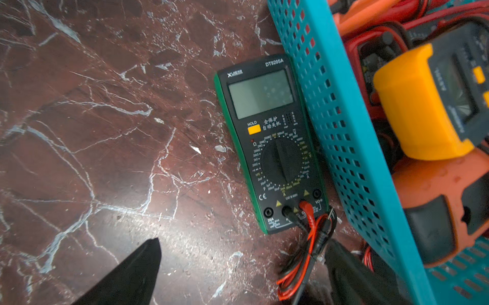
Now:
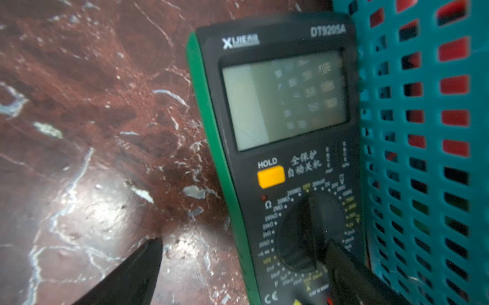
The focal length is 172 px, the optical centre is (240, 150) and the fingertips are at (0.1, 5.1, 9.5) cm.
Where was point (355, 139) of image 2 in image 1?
[299, 110]
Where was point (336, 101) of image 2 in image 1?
[286, 93]
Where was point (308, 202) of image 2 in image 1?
[275, 143]
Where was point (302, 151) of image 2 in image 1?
[269, 117]
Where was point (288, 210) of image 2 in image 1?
[265, 147]
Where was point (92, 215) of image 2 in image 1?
[174, 159]
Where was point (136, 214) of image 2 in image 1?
[193, 159]
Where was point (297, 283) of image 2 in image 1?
[277, 189]
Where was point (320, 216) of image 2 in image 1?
[284, 151]
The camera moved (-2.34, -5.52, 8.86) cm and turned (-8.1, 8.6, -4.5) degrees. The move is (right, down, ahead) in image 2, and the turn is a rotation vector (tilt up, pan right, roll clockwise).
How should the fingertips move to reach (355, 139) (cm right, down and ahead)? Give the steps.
In image 1: (299, 110)
Lens distortion: small
With the camera's turn undone = (299, 110) rotated by (8.1, -8.6, 4.5) degrees = (277, 89)
Shift in x = 277 - 355 = -78 px
Pixels from centre = 277 - 240 = 37 px
Depth = (focal length * move right - pixels from centre * move ahead) / shift = (172 * (-2.34) - 37 * 8.86) / (-78) = (-402.48 - 327.82) / (-78) = -730.3 / (-78) = 9.4 cm
Right of the camera = (x - centre x) * depth / focal length = (355 - 240) * 9.4 / 172 = 6.3 cm
Down from the camera = (y - centre y) * depth / focal length = (139 - 150) * 9.4 / 172 = -0.6 cm
Offset = (right, down, depth) - fingertips = (6.3, -0.6, 9.4) - (0.1, 5.1, 9.5) = (6.2, -5.7, -0.1) cm
Would the fingertips close on that exact spot? no
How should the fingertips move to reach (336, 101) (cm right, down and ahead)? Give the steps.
In image 1: (286, 93)
Lens distortion: small
With the camera's turn undone = (286, 93) rotated by (8.1, -8.6, 4.5) degrees = (266, 70)
Shift in x = 266 - 336 = -70 px
Pixels from centre = 266 - 240 = 26 px
Depth = (focal length * move right - pixels from centre * move ahead) / shift = (172 * (-2.34) - 26 * 8.86) / (-70) = (-402.48 - 230.36) / (-70) = -632.84 / (-70) = 9.0 cm
Right of the camera ≈ 5.1 cm
Down from the camera ≈ -2.4 cm
Offset = (right, down, depth) - fingertips = (5.1, -2.4, 9.0) - (0.1, 5.1, 9.5) = (5.0, -7.5, -0.5) cm
Would the fingertips close on that exact spot? no
